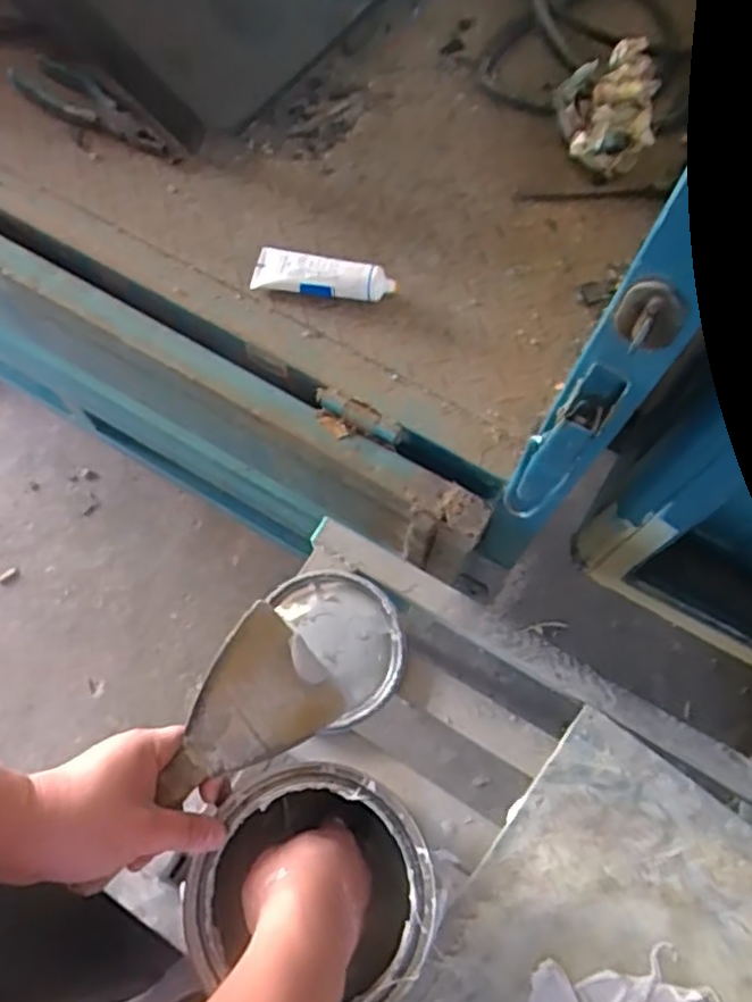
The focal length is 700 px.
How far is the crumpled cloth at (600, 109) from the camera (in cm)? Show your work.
Opposite edges: (620, 40), (620, 175)
True size ~ 15.0 cm
Size in pixels = 175 - 40 = 135 px
Distance = focal length * true size / size in pixels = 700 * 15.0 / 135 = 77.8 cm
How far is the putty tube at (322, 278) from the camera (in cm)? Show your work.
Opposite edges: (254, 267), (396, 282)
True size ~ 15.0 cm
Size in pixels = sqrt((396 - 254)**2 + (282 - 267)**2) = 143 px
Distance = focal length * true size / size in pixels = 700 * 15.0 / 143 = 73.4 cm
